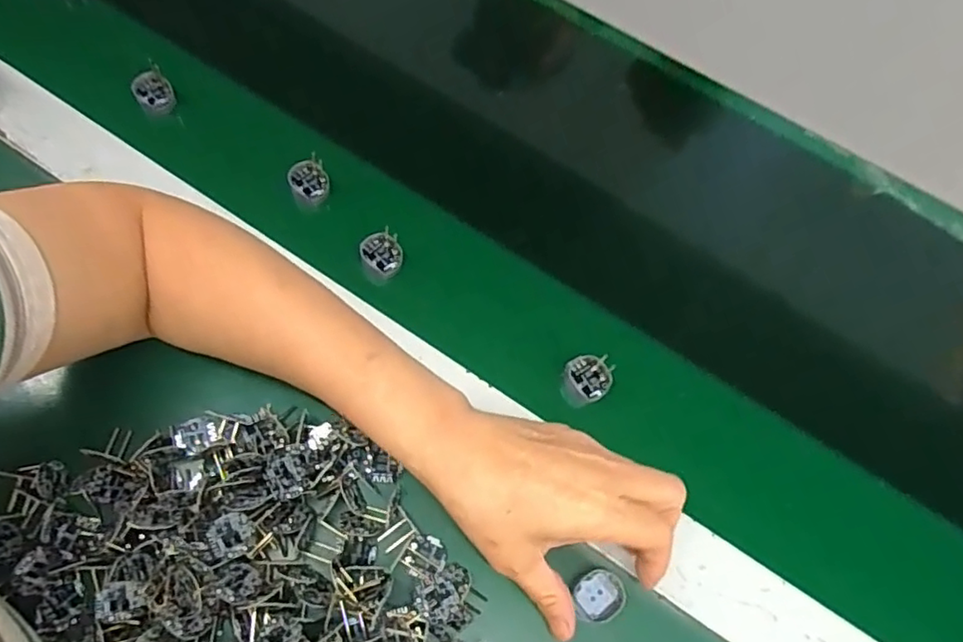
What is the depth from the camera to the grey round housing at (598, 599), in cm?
34.2
